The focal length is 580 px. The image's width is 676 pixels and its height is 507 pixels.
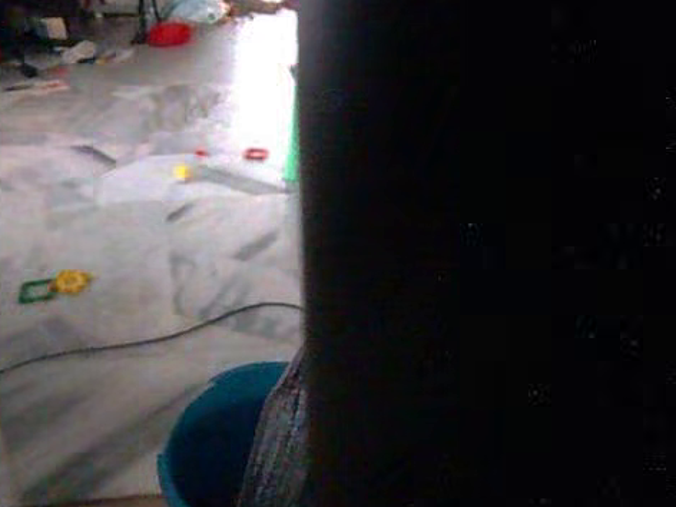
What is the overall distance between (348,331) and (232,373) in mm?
772

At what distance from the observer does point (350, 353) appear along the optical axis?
5.9cm

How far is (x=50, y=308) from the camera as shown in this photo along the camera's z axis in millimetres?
1280

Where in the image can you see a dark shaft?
(481, 247)

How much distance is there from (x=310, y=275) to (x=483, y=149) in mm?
20

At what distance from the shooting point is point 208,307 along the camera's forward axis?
129.7 centimetres

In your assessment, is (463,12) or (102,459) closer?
(463,12)

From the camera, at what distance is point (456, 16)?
0.049m

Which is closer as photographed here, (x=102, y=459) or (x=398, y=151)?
(x=398, y=151)

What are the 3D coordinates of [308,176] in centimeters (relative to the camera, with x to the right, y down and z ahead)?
(-0.3, -0.7, 5.4)

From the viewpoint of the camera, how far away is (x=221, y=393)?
799 millimetres

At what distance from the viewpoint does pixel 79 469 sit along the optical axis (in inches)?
38.27

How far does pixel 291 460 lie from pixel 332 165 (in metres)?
0.039

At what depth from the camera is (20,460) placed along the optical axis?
0.985m

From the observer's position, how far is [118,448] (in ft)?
3.285

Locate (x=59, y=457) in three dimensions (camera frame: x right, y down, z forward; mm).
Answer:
(-454, 334, 988)
